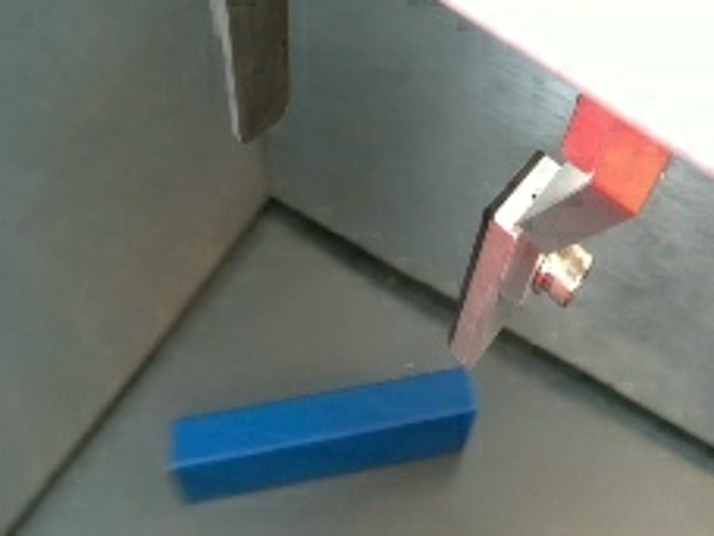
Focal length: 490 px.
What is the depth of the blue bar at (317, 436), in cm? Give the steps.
Actual size ≈ 14.8 cm
Endpoints: (169, 463), (474, 408)
Size in the image = √((474 - 169)² + (463 - 408)²) = 310 px
Depth = focal length · actual size / size in the image = 490 · 14.8 / 310 = 23.4 cm
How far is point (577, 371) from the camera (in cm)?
28.8
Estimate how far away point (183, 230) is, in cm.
30.8
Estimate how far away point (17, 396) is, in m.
0.245
